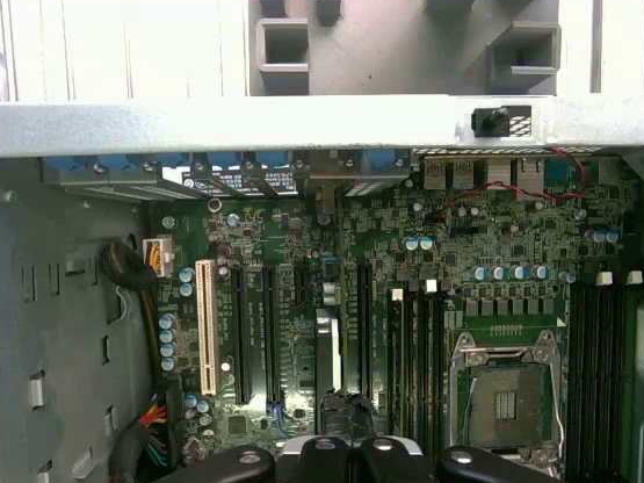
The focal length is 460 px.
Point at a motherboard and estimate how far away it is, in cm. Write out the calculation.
Position in the image: (429, 301)
Edge pixels: (159, 312), (624, 322)
Span in pixels = √((624 - 159)² + (322 - 312)²) = 465 px
True span ≈ 31.1 cm
Distance from the camera = focal length · true span / span in pixels = 460 · 31.1 / 465 = 30.8 cm
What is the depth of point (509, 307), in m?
0.30
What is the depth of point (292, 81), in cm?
28.9
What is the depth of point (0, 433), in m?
0.16
